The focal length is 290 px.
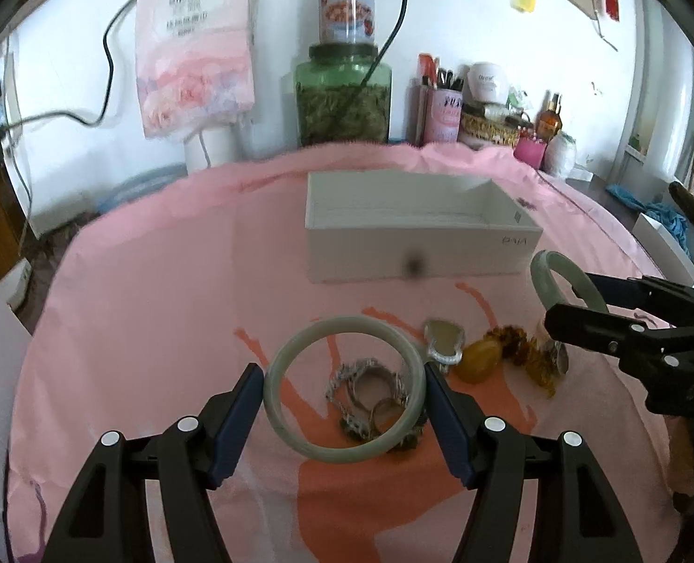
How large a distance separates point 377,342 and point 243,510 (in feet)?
0.399

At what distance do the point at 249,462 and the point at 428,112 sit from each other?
1.463 ft

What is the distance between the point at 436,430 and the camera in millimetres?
91

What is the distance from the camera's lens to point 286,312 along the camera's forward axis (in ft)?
0.605

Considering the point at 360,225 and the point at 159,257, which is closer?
the point at 360,225

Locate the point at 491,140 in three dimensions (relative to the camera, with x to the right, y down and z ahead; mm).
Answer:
(214, -212, 351)

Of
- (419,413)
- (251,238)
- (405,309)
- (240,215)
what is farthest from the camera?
(240,215)

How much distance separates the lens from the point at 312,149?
0.939ft

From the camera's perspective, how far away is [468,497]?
0.100m

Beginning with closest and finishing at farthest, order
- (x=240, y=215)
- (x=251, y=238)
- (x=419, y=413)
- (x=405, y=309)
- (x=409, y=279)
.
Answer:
(x=419, y=413)
(x=405, y=309)
(x=409, y=279)
(x=251, y=238)
(x=240, y=215)

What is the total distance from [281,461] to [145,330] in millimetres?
134

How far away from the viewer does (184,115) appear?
0.223 metres

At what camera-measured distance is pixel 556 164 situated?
0.407 metres

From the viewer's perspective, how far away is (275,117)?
1.154 feet

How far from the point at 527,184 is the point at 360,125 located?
26.3cm

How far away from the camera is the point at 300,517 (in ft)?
0.312

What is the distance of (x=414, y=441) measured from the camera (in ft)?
0.397

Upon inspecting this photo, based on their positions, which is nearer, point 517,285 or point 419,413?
point 419,413

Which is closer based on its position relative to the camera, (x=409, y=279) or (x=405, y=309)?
(x=405, y=309)

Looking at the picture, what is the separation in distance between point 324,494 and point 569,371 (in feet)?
0.567

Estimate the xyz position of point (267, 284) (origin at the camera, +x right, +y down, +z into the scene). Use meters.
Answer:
(-0.057, 0.002, 0.202)

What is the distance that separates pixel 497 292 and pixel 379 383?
12.0cm

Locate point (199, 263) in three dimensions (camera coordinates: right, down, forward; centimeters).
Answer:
(-12.4, -1.6, 21.8)
